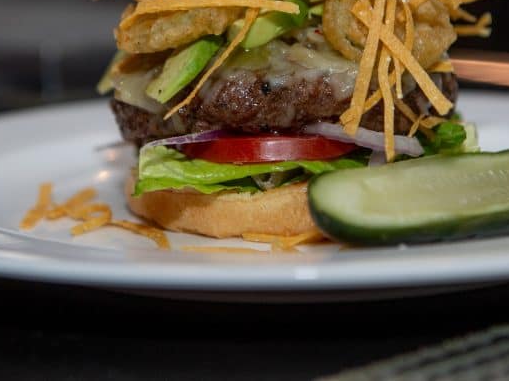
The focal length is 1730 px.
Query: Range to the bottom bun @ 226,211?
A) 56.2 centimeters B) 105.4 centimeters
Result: A
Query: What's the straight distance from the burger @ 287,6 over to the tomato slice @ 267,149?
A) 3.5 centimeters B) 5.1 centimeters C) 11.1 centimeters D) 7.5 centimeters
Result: B
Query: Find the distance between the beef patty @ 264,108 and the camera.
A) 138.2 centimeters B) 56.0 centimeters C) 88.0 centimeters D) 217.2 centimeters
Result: B
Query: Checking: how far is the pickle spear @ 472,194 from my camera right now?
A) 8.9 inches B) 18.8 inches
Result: B
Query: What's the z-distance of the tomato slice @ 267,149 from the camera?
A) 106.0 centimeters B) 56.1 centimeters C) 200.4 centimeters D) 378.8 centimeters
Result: B
